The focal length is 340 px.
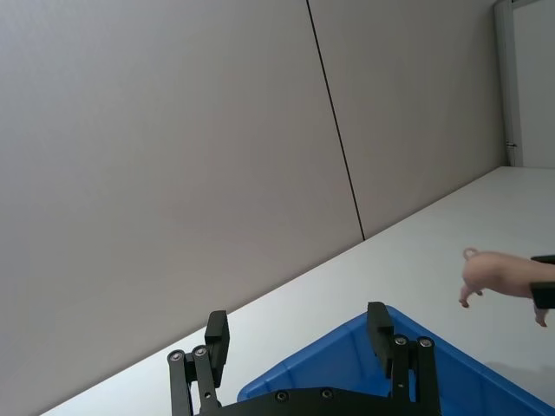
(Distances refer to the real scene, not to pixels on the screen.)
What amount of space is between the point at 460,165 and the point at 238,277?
534mm

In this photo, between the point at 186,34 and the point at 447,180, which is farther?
the point at 447,180

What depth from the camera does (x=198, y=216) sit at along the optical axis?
0.497 meters

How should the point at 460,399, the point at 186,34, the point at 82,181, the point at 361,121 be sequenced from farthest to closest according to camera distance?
the point at 361,121, the point at 186,34, the point at 82,181, the point at 460,399

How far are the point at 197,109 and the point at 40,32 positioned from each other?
195mm

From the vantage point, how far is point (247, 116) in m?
0.513

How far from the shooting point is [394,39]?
0.604 meters

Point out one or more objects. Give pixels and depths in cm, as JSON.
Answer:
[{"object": "blue box", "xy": [347, 365], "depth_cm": 32.8}, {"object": "pale pink pig doll", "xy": [499, 277], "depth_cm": 24.9}]

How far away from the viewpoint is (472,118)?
2.367 feet

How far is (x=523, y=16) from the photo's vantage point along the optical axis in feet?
2.130

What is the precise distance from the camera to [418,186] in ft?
2.265

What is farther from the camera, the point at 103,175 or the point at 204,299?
the point at 204,299

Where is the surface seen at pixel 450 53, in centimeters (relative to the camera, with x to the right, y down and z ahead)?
(33.6, -29.3, 66.4)

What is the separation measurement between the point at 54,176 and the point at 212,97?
0.744 ft

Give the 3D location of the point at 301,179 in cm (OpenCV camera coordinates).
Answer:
(3.7, -3.8, 56.9)

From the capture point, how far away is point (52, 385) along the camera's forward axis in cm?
43.2

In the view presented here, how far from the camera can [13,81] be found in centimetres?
38.5

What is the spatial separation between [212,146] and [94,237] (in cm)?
19.7
